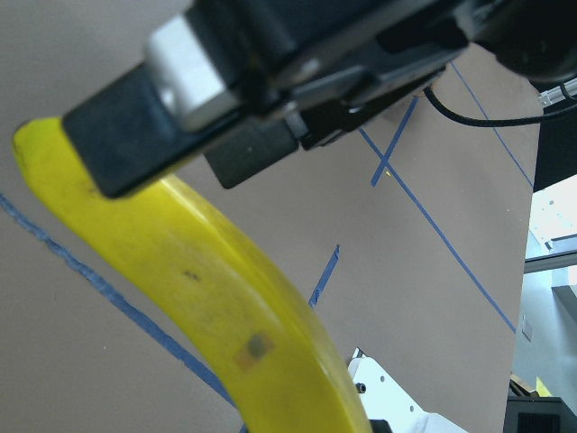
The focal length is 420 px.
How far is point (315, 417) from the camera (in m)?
0.107
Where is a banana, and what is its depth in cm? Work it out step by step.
Location: (271, 352)
Edges: (162, 309), (245, 234)
Span in the image = √((245 − 162)² + (309 − 234)²) = 112 px
Actual span ≈ 2.9 cm
Distance = focal length × actual span ÷ span in the image = 420 × 2.9 ÷ 112 = 10.9 cm
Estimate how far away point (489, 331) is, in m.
0.673
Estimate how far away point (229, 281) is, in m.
0.107
